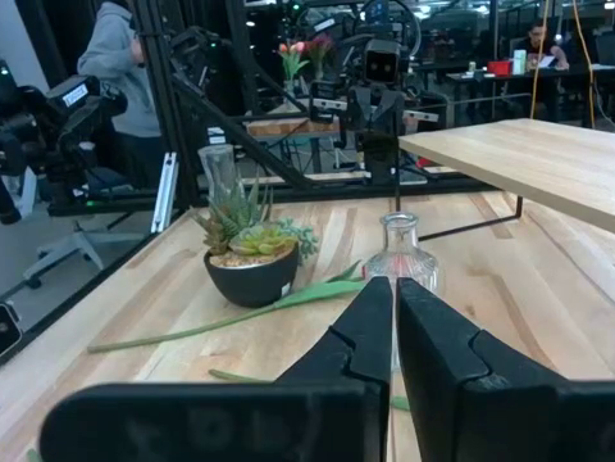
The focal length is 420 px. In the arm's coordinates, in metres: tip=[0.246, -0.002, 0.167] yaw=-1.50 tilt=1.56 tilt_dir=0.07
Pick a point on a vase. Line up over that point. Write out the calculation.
Vase: pixel (402, 261)
Going straight down, the gripper lands: below the image
Error right in the image ≈ 0.010 m
Error up in the image ≈ 0.187 m
Image right, in the arm's axes = (cos(yaw), sin(yaw)) = (cos(-1.50), sin(-1.50)) = (0.071, -0.997)
Image up, in the arm's axes = (-sin(yaw), cos(yaw)) = (0.997, 0.071)
Move = error right × image right + error up × image up = 0.010 × (0.071, -0.997) + 0.187 × (0.997, 0.071) = (0.187, 0.003) m
New position = tip + move = (0.246, -0.002) + (0.187, 0.003) = (0.433, 0.001) m
Length of the move = √(0.187² + 0.003²) = 0.187 m
Lined up before the move (within 0.02 m)? 0.187 ≥ 0.02, so no
